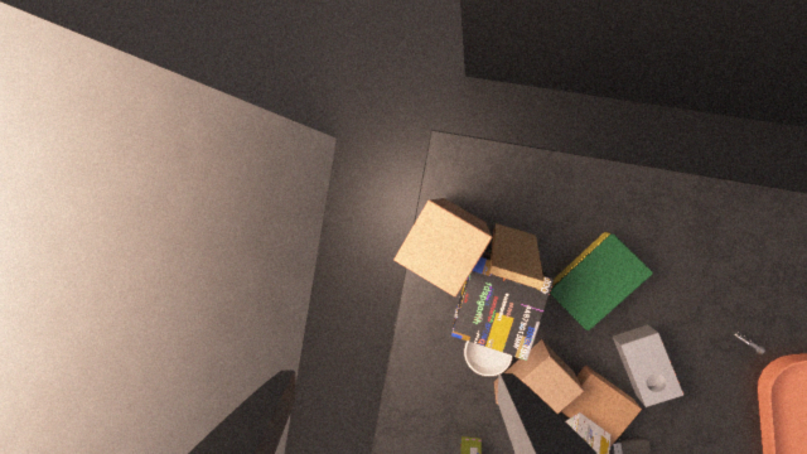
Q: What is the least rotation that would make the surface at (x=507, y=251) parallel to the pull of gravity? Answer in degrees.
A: 14
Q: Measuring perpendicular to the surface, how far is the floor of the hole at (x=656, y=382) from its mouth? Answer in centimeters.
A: 1.7
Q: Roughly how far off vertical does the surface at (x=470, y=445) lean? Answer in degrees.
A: 0
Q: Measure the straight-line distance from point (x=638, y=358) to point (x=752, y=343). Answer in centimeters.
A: 13.7
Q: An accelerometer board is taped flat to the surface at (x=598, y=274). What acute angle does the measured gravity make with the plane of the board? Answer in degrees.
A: 90
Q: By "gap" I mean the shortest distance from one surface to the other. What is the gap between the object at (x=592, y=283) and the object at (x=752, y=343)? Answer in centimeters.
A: 12.6
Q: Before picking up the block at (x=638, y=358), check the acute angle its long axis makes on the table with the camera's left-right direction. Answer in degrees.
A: 67
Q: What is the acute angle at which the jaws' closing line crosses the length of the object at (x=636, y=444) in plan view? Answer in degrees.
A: 11
